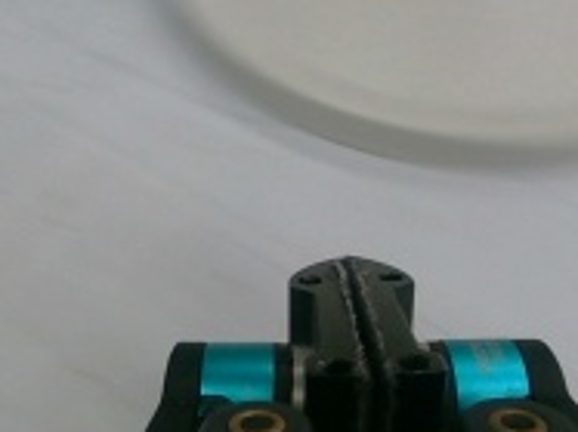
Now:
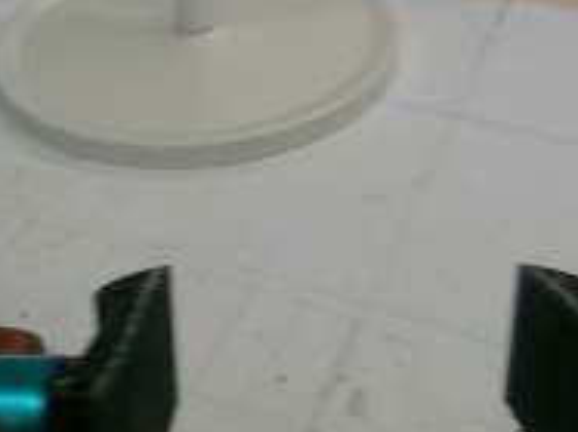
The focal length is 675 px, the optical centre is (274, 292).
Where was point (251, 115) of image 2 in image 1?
[572, 96]
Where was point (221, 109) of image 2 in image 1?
[520, 76]
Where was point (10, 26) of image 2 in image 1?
out of view
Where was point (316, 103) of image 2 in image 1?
out of view
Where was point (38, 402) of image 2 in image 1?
on the gripper
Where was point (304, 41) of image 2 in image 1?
out of view
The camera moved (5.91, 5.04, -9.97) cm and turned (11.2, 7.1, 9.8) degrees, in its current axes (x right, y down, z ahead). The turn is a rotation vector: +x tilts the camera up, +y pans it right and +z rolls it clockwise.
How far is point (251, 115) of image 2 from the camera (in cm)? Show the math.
Match in image 1: (572, 96)
Lens distortion: small
Corrected for the turn = (572, 96) rotated by (-11.2, -7.1, -9.8) degrees = (444, 201)
Parallax in x = 444 - 251 = 193 px
Pixels from centre = 444 - 274 = 170 px
Depth = (focal length * move right - pixels from centre * move ahead) / parallax = (675 * 5.91 - 170 * (-9.97)) / 193 = (3989.25 - (-1694.9)) / 193 = 5684.15 / 193 = 29.5 cm
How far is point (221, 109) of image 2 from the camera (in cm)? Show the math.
Match in image 1: (520, 76)
Lens distortion: small
Corrected for the turn = (520, 76) rotated by (-11.2, -7.1, -9.8) degrees = (394, 190)
Parallax in x = 394 - 221 = 173 px
Pixels from centre = 394 - 274 = 120 px
Depth = (focal length * move right - pixels from centre * move ahead) / parallax = (675 * 5.91 - 120 * (-9.97)) / 173 = (3989.25 - (-1196.4)) / 173 = 5185.65 / 173 = 30.0 cm
